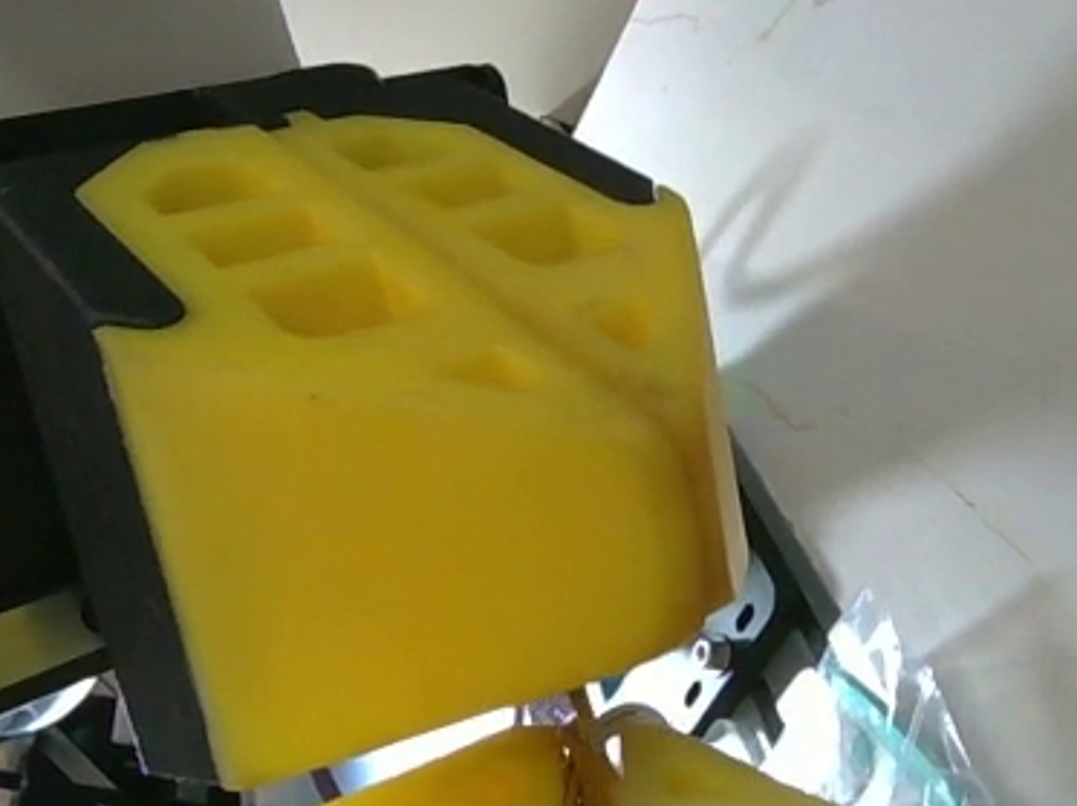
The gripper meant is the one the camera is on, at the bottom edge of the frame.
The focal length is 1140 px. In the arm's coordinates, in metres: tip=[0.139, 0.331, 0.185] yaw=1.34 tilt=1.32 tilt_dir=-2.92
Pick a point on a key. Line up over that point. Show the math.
Key: at (584, 798)
Going straight down, the gripper lands at: (588, 781)
Offset right in the picture ≈ 0.010 m
Offset up in the picture ≈ -0.004 m
Picture right, in the arm's axes = (cos(yaw), sin(yaw)) = (cos(1.34), sin(1.34)) = (0.229, 0.973)
Picture up, in the arm's axes = (-sin(yaw), cos(yaw)) = (-0.973, 0.229)
Move = offset right × picture right + offset up × picture up = 0.010 × (0.229, 0.973) + (-0.004) × (-0.973, 0.229) = (0.006, 0.009) m
New position = tip + move = (0.139, 0.331) + (0.006, 0.009) = (0.145, 0.340) m
Distance to move = √(0.006² + 0.009²) = 0.011 m
Lined up before moving (within 0.02 m)? 0.011 < 0.02, so yes
